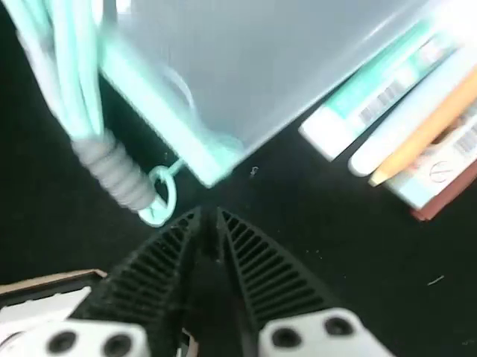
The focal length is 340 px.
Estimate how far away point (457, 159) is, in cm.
14.7
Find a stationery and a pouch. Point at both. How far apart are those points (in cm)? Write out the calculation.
Stationery: pixel (406, 123), depth ~ 14.3 cm
Pouch: pixel (283, 67), depth ~ 15.1 cm
Difference across the image ~ 5.8 cm
Depth difference = 15.1 - 14.3 = 0.8 cm
Total distance = sqrt(difference across the image**2 + depth difference**2) = sqrt(5.8**2 + 0.8**2) = 5.9 cm
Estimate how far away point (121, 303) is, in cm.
8.7
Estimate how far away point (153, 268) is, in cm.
10.1
